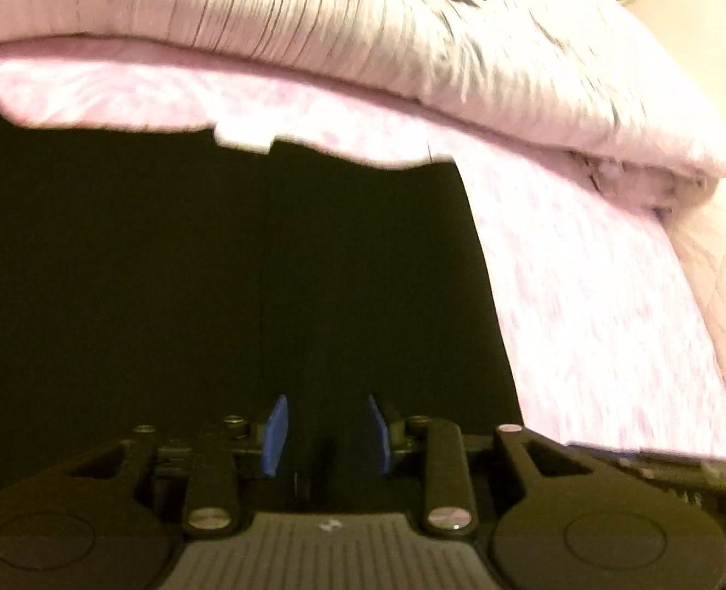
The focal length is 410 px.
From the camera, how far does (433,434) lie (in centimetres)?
9.3

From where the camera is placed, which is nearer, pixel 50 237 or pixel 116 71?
pixel 50 237

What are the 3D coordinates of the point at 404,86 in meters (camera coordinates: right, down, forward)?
(0.047, -0.218, 0.389)

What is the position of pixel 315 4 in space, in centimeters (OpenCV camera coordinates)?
(-3.7, -26.0, 29.7)

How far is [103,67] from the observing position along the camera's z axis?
239 millimetres

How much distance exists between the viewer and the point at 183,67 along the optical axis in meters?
0.278

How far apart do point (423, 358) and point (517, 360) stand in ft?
0.400

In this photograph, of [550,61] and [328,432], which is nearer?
[328,432]

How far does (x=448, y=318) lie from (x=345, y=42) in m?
0.264

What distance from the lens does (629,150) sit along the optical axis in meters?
0.549

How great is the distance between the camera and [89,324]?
165 mm

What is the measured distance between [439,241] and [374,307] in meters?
0.095

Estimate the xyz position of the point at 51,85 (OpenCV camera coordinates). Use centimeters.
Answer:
(-22.8, -16.0, 20.9)

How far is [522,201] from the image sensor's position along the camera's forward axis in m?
0.453

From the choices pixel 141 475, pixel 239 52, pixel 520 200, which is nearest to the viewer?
pixel 141 475

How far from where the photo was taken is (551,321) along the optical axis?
38.4 cm

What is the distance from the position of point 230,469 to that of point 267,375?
13.2 centimetres

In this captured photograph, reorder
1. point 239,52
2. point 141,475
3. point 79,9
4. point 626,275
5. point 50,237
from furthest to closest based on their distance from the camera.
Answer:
point 626,275 → point 239,52 → point 79,9 → point 50,237 → point 141,475

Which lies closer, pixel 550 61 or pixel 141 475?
pixel 141 475

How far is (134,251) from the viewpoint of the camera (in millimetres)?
192

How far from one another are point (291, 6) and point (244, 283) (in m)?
0.257

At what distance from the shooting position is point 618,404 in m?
0.400

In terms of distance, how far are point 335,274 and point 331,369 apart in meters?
0.060
